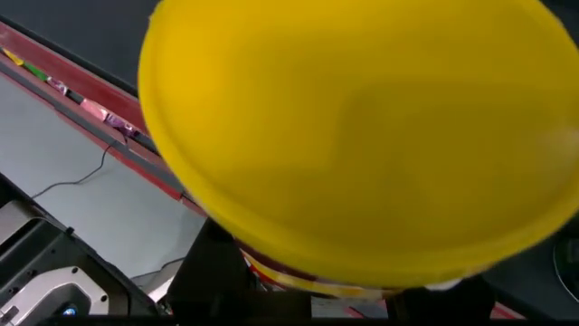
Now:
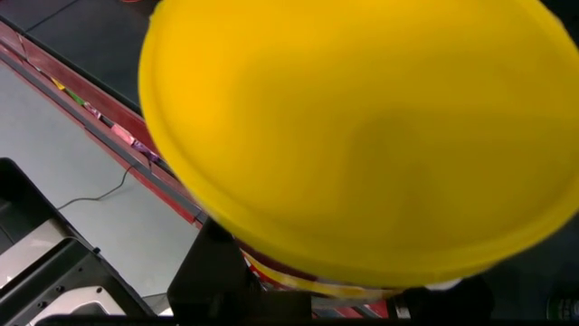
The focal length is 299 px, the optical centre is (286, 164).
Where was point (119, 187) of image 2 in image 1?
[99, 169]
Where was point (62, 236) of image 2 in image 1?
[28, 217]
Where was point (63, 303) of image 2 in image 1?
[36, 288]
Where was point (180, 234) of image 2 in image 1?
[168, 214]
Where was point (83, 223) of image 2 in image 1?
[64, 207]
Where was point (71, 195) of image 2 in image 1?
[50, 180]
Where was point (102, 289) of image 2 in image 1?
[78, 269]
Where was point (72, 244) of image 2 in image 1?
[41, 224]
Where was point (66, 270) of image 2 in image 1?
[37, 252]
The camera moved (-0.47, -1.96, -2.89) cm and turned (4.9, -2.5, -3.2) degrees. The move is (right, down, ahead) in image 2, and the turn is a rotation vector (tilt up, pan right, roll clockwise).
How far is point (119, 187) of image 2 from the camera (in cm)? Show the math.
Match in image 1: (99, 169)
Lens distortion: small
With the camera's turn undone = (99, 169) rotated by (-4.9, 2.5, 3.2) degrees = (115, 184)
Shift in x = 115 - 119 = -4 px, too small to triangulate
Depth by eye ≈ 143.6 cm
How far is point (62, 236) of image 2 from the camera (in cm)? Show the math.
Match in image 1: (28, 217)
Lens distortion: small
With the camera's turn undone = (28, 217) rotated by (-4.9, 2.5, 3.2) degrees = (43, 227)
Shift in x = 43 - 62 = -19 px
Pixels from centre = 43 - 286 = -243 px
Depth = (focal length · move right - pixels from centre · move ahead) / shift = (299 · (-0.47) - (-243) · (-2.89)) / (-19) = (-140.53 - 702.27) / (-19) = -842.8 / (-19) = 44.4 cm
